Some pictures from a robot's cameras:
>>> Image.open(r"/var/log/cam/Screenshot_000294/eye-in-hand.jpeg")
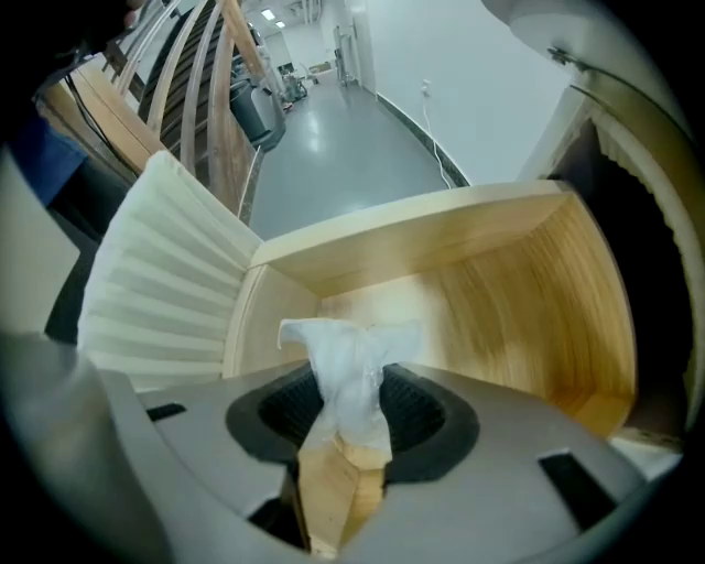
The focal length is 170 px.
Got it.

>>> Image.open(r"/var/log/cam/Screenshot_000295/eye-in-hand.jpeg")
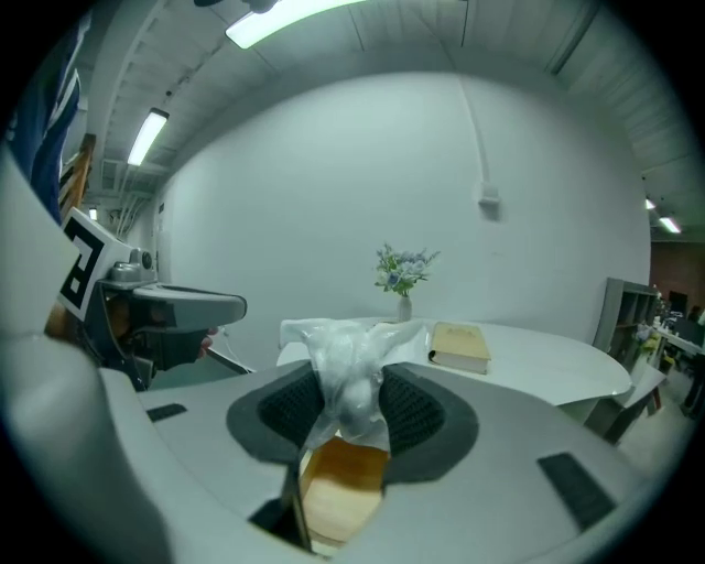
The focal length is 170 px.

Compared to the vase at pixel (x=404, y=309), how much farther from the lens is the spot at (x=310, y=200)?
by 20.5 centimeters

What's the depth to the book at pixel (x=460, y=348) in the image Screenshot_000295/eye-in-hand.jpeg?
Looks like 38.1 centimeters.

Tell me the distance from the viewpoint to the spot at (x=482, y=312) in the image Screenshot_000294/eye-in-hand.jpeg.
About 14.4 centimeters.

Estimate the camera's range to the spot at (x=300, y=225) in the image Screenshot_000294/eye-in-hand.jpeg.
Close to 95.2 centimeters.

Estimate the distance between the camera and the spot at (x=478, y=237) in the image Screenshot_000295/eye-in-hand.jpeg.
Its depth is about 61.6 centimeters.

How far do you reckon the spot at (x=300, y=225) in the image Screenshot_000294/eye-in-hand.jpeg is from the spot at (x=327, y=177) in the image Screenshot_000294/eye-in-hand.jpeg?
43.0 centimeters

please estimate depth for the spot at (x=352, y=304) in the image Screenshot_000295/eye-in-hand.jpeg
That's 81.9 centimeters.

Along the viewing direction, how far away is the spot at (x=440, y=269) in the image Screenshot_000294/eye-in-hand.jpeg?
Close to 16.6 centimeters.

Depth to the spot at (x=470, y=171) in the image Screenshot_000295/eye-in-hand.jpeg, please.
It's roughly 58.1 centimeters from the lens.

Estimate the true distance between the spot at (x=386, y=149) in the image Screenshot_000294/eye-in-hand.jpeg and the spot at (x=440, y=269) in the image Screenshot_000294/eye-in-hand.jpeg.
I get 132.6 centimeters.

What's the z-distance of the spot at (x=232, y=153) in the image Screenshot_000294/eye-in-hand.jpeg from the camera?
About 75.8 centimeters from the camera.

